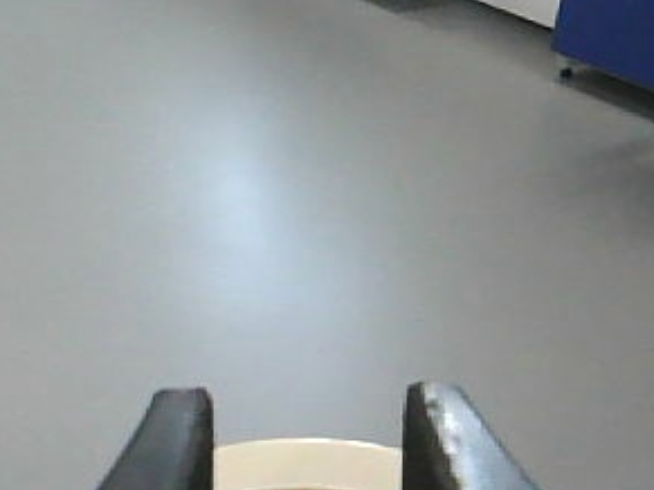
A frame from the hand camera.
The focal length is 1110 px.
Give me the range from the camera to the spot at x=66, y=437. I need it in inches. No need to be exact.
The camera is 67in from the spot at x=66, y=437.

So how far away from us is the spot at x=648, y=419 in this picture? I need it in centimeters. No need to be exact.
Around 190cm.

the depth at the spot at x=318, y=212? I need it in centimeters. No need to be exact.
I'd say 243cm.

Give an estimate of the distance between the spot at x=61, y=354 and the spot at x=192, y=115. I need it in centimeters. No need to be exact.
Best guess: 109cm.

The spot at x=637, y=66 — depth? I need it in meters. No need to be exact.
Depth: 3.12m.

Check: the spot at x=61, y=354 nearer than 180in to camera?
yes

